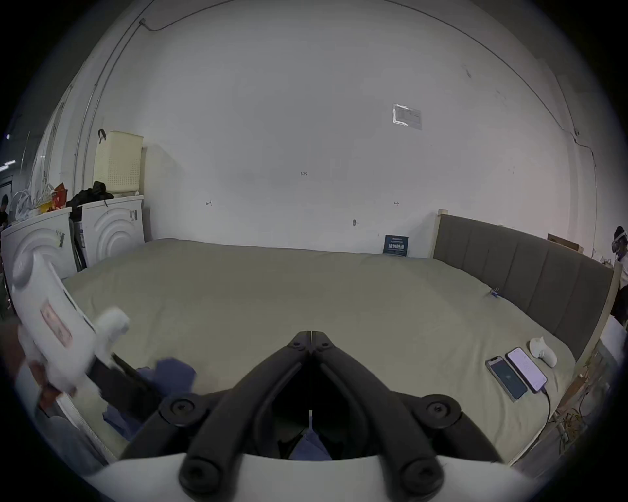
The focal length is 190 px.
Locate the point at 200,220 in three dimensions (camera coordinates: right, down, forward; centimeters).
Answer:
(-79.3, -21.5, 113.7)

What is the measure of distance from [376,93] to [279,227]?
1.140 meters

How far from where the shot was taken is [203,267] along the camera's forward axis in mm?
717

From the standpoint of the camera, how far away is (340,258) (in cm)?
100.6

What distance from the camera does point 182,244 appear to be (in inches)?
40.65

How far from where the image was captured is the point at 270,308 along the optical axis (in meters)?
0.486

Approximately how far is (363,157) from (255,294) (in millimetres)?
996

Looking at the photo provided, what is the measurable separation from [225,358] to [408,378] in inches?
14.04

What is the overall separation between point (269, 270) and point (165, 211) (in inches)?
43.27

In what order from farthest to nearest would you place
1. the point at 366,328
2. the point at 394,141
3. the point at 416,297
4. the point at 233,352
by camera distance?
1. the point at 394,141
2. the point at 416,297
3. the point at 366,328
4. the point at 233,352

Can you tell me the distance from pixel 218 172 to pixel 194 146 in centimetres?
31.2

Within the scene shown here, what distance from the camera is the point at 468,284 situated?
24.58 inches

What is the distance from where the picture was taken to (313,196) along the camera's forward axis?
1.105m

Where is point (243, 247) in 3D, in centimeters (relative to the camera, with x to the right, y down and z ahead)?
(-43.7, -2.4, 110.2)

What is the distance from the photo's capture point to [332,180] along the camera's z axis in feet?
3.546

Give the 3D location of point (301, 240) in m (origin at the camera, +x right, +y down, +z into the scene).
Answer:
(-0.079, -0.068, 1.175)

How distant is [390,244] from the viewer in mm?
1184

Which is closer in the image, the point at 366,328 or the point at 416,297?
the point at 366,328

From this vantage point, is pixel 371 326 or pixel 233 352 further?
pixel 371 326

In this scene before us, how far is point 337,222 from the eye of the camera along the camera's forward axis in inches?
45.13

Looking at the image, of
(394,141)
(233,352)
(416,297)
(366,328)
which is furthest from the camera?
(394,141)

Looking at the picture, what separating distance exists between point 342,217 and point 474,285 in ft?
2.720

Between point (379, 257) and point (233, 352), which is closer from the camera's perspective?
point (233, 352)
